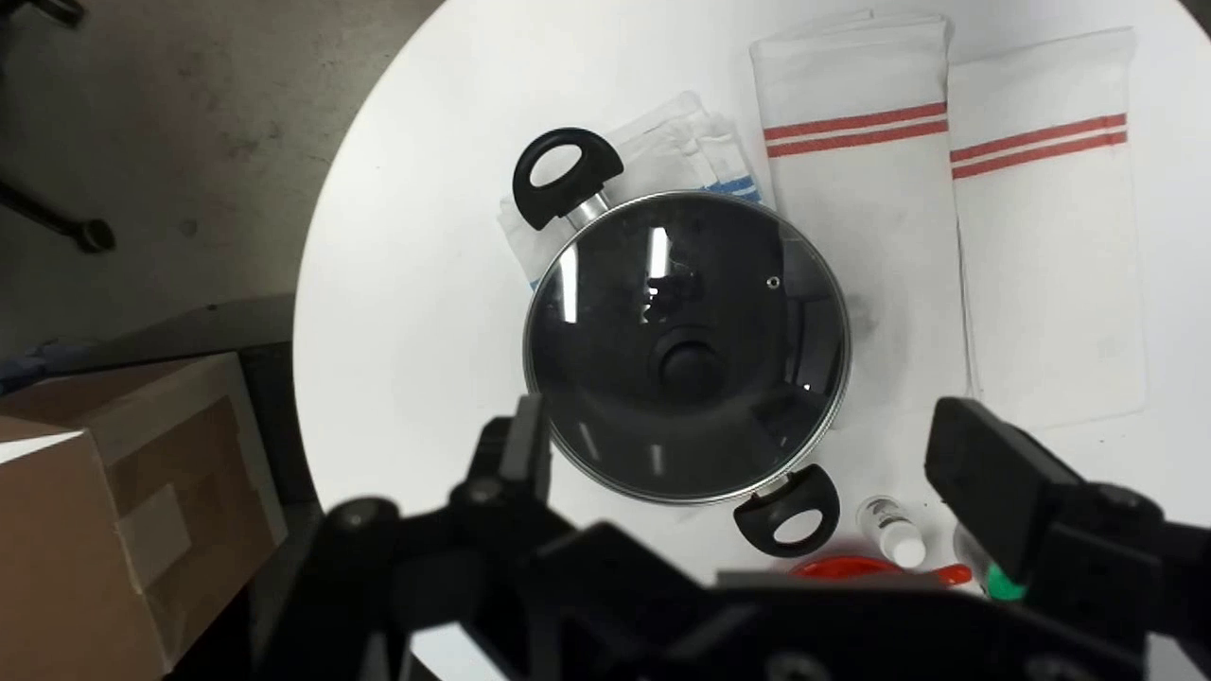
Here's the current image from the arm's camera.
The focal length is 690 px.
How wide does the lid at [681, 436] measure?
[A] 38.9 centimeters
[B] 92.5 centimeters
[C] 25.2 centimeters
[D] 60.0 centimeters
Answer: C
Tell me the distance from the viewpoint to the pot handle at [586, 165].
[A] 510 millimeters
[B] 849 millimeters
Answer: A
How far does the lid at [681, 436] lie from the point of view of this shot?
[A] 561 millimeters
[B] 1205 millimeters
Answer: A
